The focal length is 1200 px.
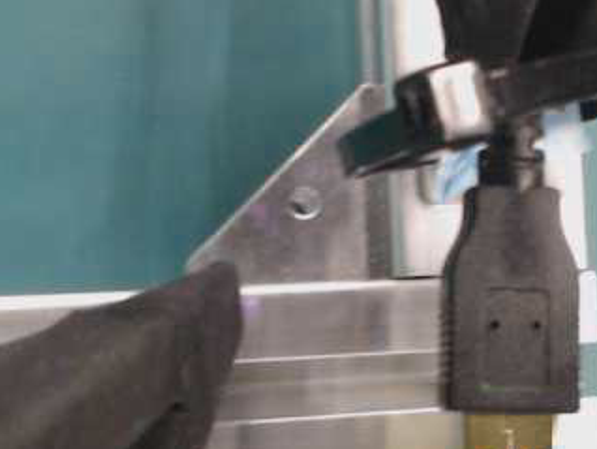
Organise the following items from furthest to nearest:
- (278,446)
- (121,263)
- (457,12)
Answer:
(121,263) → (278,446) → (457,12)

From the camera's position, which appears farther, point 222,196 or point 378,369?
point 222,196

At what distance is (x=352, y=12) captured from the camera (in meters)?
0.208

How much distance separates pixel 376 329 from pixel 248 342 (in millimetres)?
19

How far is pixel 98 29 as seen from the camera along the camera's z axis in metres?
0.202

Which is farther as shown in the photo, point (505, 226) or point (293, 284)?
point (293, 284)

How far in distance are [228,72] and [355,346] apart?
5.7cm

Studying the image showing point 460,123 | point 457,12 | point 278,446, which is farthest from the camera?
point 278,446

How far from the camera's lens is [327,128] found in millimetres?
180

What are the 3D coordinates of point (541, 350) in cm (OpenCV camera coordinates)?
(2.9, 1.5, 14.2)

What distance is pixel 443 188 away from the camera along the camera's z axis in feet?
0.567

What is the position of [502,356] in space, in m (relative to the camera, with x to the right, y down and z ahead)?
(0.024, 0.016, 0.142)

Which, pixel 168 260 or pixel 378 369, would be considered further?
pixel 168 260

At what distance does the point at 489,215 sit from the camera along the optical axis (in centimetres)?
14.4

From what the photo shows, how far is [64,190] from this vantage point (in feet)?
0.653

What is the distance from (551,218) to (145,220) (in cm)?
7.9

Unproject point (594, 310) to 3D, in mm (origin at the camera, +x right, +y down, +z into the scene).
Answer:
(44, 13, 177)

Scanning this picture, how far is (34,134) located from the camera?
19.9 centimetres

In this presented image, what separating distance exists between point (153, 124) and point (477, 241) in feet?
0.249

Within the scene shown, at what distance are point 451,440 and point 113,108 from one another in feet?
0.258

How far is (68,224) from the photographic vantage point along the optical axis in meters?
0.198

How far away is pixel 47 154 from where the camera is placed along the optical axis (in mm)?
199
